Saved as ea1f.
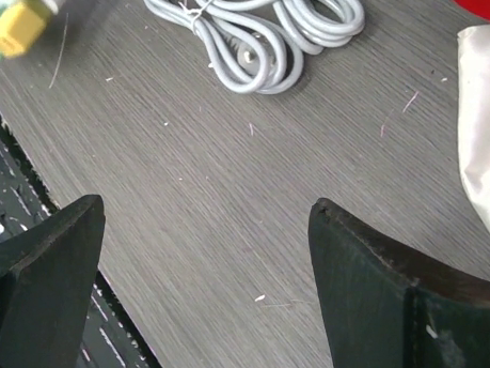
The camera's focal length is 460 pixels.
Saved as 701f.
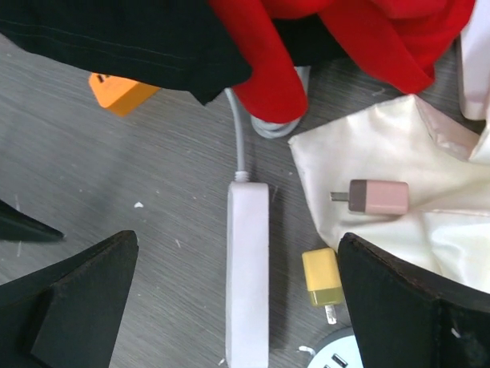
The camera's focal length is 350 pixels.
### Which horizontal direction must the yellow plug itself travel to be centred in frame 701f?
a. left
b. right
a

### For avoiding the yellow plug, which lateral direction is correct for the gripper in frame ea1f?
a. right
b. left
a

